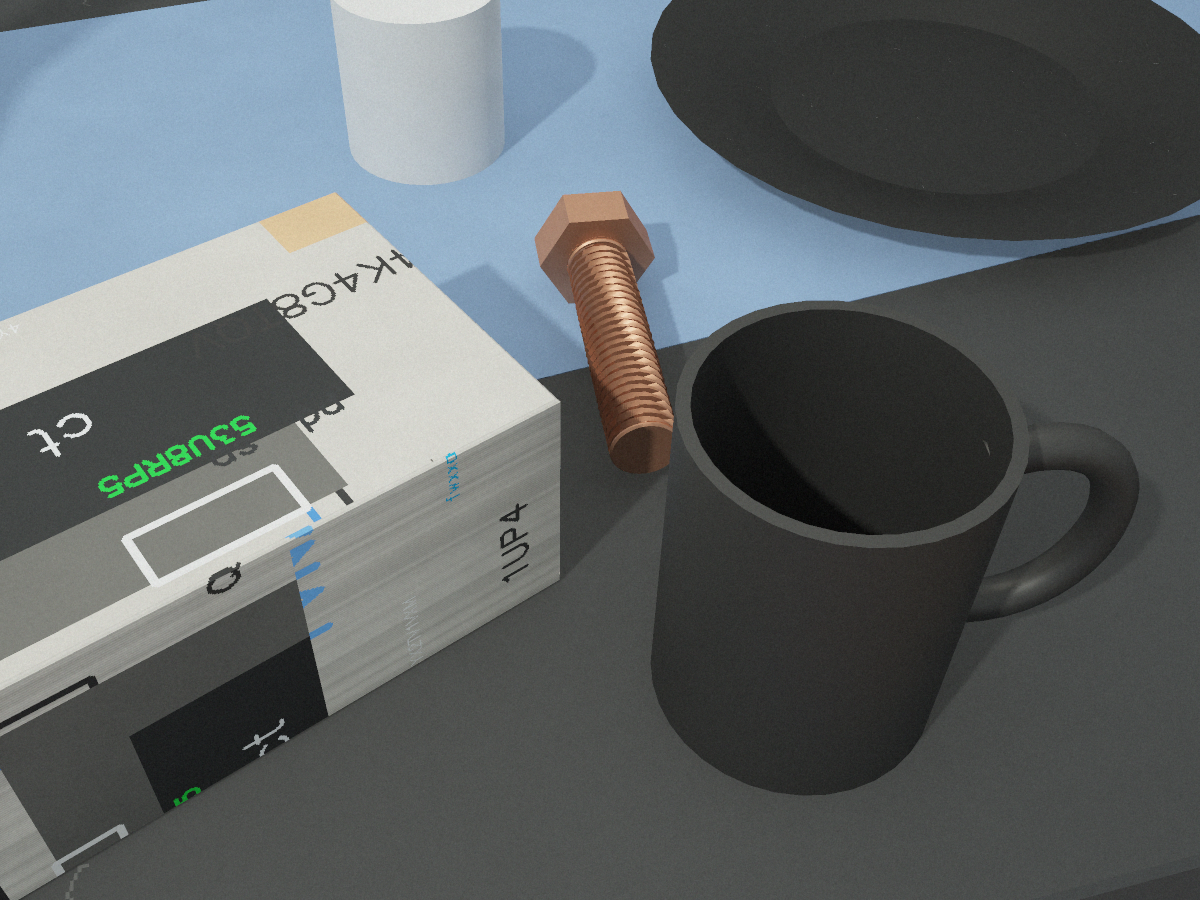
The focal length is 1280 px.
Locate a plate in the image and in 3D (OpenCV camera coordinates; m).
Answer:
(947, 108), at (0.132, -0.129, 0.484)

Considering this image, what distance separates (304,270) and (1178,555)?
0.782 ft

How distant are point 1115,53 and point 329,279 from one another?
352 millimetres

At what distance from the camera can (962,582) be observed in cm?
24.3

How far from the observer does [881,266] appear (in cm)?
42.2

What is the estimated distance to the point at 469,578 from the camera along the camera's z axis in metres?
0.300

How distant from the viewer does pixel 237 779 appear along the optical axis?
286 mm

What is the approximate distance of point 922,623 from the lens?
9.67 inches

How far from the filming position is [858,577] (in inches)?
9.07

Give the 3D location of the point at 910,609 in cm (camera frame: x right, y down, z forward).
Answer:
(5.8, 3.0, 24.0)

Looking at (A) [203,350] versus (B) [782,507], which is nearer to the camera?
(A) [203,350]

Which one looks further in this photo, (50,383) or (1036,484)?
(1036,484)

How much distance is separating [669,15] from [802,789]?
325 millimetres

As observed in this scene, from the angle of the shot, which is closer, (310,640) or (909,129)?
(310,640)

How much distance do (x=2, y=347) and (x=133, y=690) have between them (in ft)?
0.299

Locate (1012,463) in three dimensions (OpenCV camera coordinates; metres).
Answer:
(0.077, 0.003, 0.239)

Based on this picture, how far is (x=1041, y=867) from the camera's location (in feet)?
0.908

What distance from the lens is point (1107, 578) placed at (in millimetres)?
333
